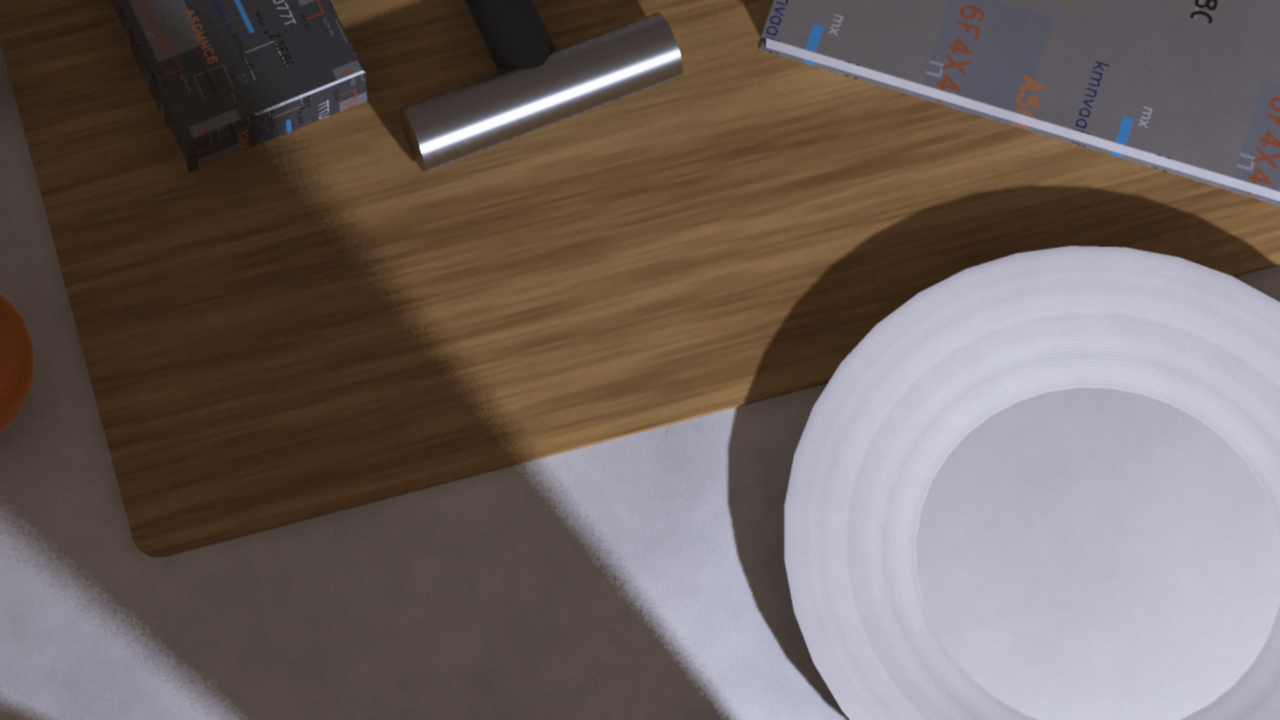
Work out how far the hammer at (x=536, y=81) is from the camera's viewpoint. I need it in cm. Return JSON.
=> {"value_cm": 173}
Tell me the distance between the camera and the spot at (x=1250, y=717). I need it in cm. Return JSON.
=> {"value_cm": 166}
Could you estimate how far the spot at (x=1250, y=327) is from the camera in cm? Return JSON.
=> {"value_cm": 171}
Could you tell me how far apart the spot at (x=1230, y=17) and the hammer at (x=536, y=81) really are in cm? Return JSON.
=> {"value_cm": 28}
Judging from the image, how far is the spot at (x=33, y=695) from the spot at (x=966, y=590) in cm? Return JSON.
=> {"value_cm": 35}
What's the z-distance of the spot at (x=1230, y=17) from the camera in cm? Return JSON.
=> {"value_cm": 177}
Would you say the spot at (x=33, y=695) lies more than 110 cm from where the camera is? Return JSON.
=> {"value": true}
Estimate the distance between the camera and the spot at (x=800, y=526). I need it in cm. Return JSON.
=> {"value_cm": 167}
